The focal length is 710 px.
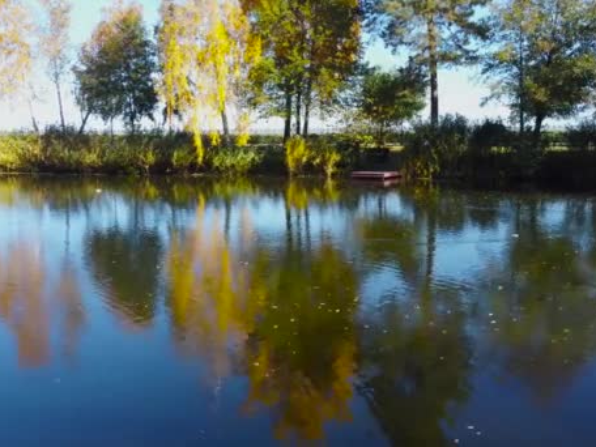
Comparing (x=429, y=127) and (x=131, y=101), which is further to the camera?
(x=131, y=101)

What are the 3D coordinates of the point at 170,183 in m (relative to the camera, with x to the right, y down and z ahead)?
(-5.22, -1.63, 29.15)

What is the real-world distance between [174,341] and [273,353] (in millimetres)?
1212

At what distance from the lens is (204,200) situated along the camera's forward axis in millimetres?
22762

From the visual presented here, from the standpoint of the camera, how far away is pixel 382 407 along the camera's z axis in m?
6.24

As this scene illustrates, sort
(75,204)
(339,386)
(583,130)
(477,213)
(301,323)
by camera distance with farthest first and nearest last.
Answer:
1. (583,130)
2. (75,204)
3. (477,213)
4. (301,323)
5. (339,386)

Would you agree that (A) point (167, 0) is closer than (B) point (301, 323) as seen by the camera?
No

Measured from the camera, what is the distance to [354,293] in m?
10.2

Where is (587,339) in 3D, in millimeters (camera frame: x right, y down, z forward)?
(3287, 1314, 7987)

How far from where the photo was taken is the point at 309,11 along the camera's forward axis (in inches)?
1221

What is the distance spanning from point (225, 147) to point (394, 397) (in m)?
27.4

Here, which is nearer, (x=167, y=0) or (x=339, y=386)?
(x=339, y=386)

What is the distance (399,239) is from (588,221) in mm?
5604

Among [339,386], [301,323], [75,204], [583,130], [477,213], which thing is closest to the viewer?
[339,386]

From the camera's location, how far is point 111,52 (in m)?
37.1

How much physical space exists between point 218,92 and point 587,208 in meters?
16.8

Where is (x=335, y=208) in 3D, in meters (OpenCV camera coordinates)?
(1.06, -0.43, 20.19)

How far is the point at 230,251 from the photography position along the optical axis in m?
13.4

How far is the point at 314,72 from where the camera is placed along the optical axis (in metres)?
31.8

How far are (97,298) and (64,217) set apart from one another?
9.42 metres

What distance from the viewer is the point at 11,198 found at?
78.4ft

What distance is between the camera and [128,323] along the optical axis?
879 centimetres

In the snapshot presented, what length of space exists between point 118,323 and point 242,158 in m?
24.0
